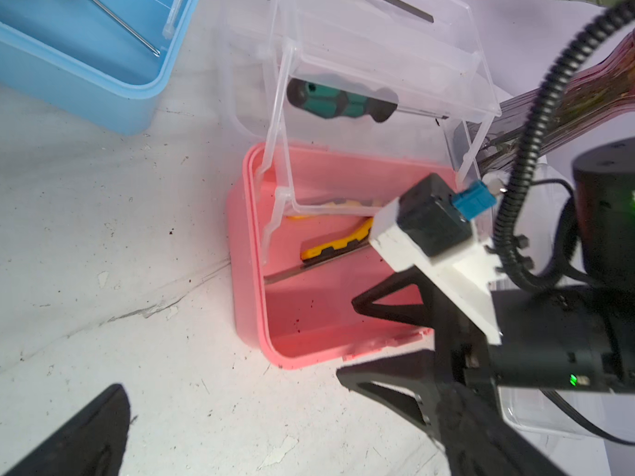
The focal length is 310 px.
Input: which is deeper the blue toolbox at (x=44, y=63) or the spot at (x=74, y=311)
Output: The spot at (x=74, y=311)
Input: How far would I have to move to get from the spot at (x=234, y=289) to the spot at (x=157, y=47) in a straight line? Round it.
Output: 22 cm
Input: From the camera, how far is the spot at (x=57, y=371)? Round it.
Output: 20 cm
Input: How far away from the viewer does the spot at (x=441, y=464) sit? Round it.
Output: 37 cm
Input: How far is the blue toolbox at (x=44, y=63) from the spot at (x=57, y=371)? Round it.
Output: 19 cm
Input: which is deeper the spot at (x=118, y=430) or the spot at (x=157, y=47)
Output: The spot at (x=157, y=47)
